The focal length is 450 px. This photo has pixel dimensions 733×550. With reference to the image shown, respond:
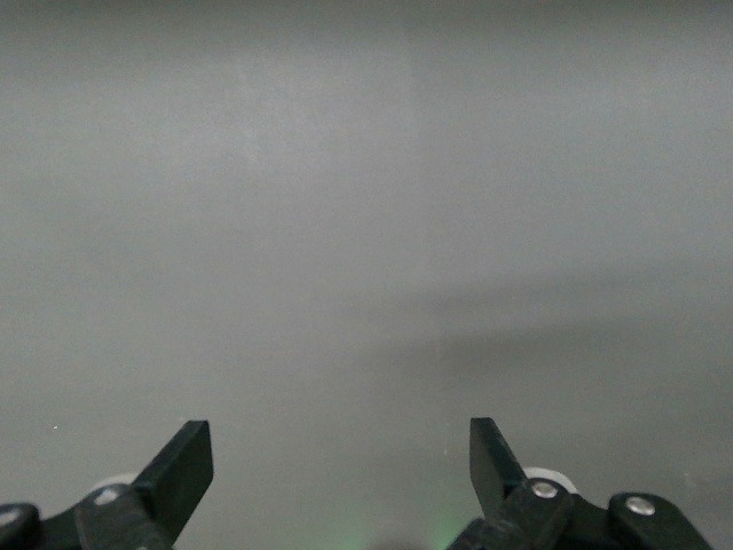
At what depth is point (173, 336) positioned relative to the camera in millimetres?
625

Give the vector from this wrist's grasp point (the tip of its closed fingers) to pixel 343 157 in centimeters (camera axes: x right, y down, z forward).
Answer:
(-2.5, -22.1, 41.1)

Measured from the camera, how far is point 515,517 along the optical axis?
9.5 centimetres

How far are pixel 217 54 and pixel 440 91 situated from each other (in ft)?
0.929

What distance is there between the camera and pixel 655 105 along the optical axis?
561 mm

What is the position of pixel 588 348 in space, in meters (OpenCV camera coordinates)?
(0.310, 0.098, 0.627)

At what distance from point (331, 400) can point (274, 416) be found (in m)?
0.088

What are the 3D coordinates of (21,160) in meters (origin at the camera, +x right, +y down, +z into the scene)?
(-0.456, -0.156, 0.576)

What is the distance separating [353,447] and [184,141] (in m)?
0.487

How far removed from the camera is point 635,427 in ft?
2.140

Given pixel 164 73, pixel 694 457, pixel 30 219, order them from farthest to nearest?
pixel 694 457 > pixel 30 219 > pixel 164 73

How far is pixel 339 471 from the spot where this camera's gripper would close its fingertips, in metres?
0.553

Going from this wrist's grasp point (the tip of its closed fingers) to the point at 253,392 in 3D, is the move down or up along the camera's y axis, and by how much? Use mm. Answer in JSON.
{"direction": "down", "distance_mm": 101}

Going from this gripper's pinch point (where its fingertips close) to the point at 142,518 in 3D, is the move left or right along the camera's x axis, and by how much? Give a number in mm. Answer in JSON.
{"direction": "left", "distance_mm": 38}

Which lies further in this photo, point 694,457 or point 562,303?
point 694,457

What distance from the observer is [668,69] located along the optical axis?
0.552 m

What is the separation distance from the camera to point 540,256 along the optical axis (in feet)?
1.970

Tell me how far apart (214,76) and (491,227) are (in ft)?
1.330

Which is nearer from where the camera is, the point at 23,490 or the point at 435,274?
the point at 435,274

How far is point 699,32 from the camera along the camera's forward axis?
54.3 cm

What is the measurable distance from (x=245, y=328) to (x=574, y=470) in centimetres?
53.3

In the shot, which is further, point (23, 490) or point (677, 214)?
point (23, 490)

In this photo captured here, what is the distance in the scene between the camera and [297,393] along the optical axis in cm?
64.2

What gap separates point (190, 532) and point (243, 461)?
6.11 inches

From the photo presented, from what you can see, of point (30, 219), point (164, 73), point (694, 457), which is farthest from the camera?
point (694, 457)

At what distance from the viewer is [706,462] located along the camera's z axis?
26.12 inches

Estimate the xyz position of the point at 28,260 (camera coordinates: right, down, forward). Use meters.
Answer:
(-0.469, -0.026, 0.603)
